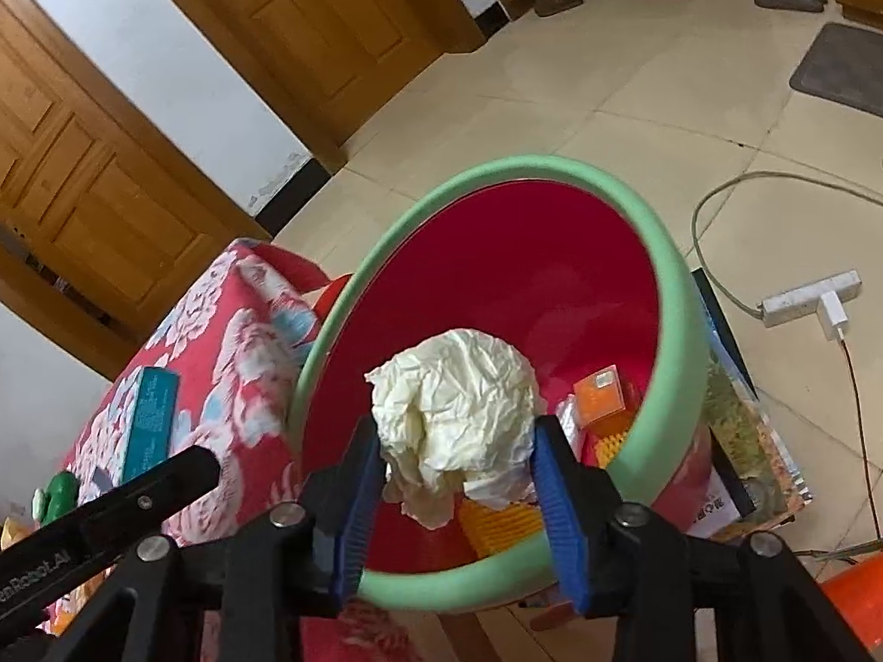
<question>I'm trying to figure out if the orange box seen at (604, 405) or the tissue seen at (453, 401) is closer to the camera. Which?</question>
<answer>the tissue</answer>
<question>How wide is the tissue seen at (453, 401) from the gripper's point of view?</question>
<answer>1.6 inches</answer>
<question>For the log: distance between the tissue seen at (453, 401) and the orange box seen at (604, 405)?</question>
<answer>10.9 inches</answer>
